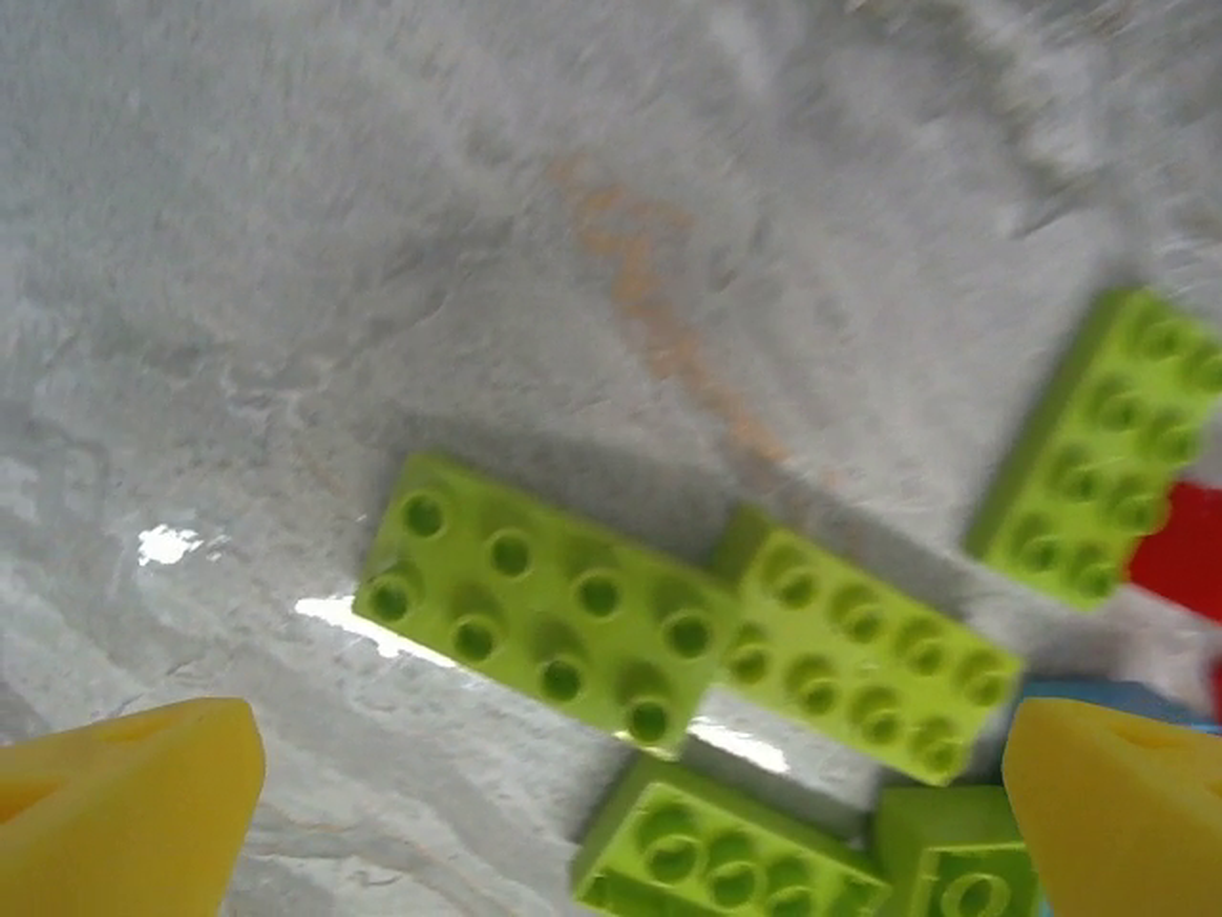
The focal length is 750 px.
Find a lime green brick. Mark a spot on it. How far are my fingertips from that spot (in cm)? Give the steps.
Where the fingertips would meet: at (630, 741), depth ≈ 9.3 cm
Lime green brick: at (608, 631), depth ≈ 12.8 cm
Forward = object depth - fingertip depth = 12.8 - 9.3 = 3.5 cm
Right of the fingertips ≈ -0.3 cm
Down from the fingertips ≈ -0.6 cm
Distance = sqrt(forward^2 + right^2 + down^2) = sqrt(3.5^2 + (-0.3)^2 + (-0.6)^2) = 3.6 cm
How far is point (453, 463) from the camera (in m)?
0.14
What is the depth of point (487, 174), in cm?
13.0
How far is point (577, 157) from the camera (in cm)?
13.2
